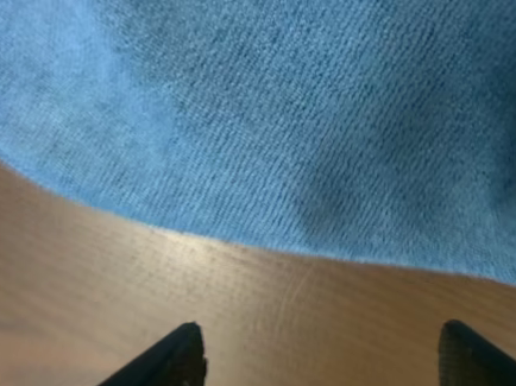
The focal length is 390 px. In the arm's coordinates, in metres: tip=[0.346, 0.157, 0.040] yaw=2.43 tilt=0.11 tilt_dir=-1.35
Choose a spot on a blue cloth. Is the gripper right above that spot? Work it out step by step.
Blue cloth: at (455, 134)
Going straight down, the gripper lands at: (328, 264)
Error right in the image: about 0.038 m
Error up in the image: about 0.046 m
Image right, in the arm's axes = (cos(yaw), sin(yaw)) = (cos(2.43), sin(2.43)) = (-0.757, 0.653)
Image up, in the arm's axes = (-sin(yaw), cos(yaw)) = (-0.653, -0.757)
Move = error right * image right + error up * image up = 0.038 * (-0.757, 0.653) + 0.046 * (-0.653, -0.757) = (-0.059, -0.010) m
New position = tip + move = (0.346, 0.157) + (-0.059, -0.010) = (0.287, 0.147) m
Length of the move = sqrt((-0.059)^2 + (-0.010)^2) = 0.060 m
Lined up (within 0.02 m)? 0.060 >= 0.02, so no
